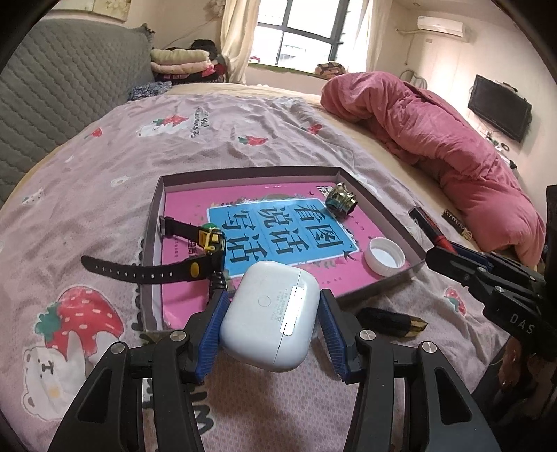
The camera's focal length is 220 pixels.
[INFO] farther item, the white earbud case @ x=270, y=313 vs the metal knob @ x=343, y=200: the metal knob
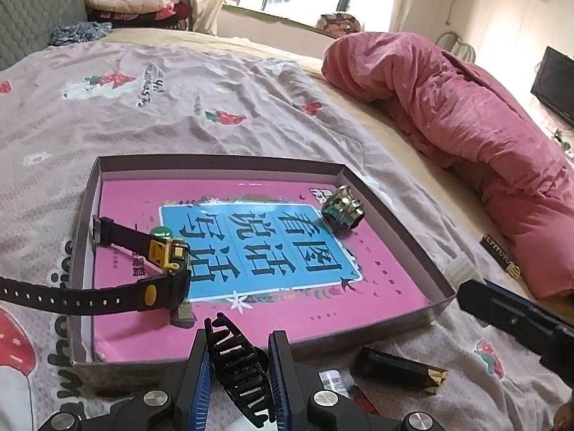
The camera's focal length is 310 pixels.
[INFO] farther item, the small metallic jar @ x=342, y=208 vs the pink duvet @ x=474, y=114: the pink duvet
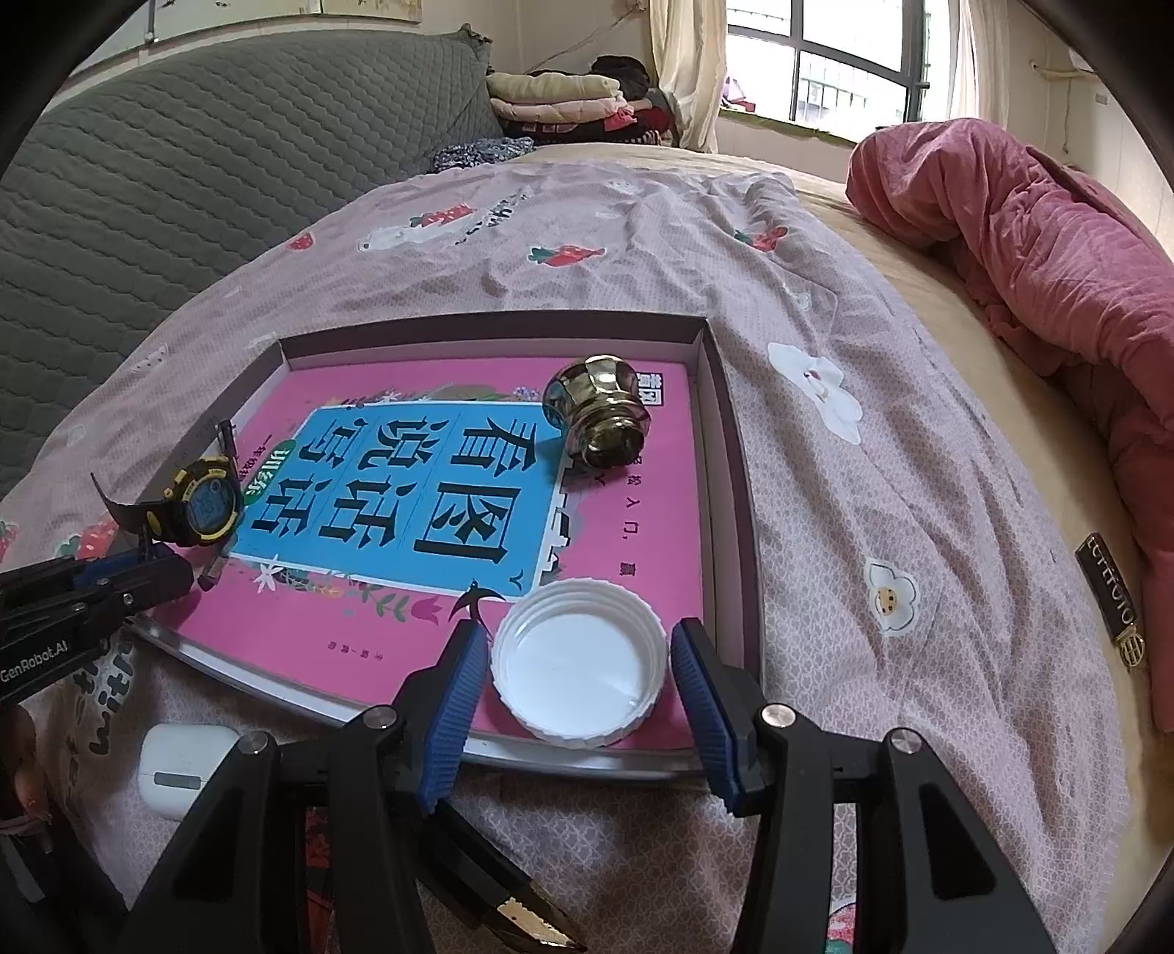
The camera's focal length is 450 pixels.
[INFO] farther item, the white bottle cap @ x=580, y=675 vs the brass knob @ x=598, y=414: the brass knob
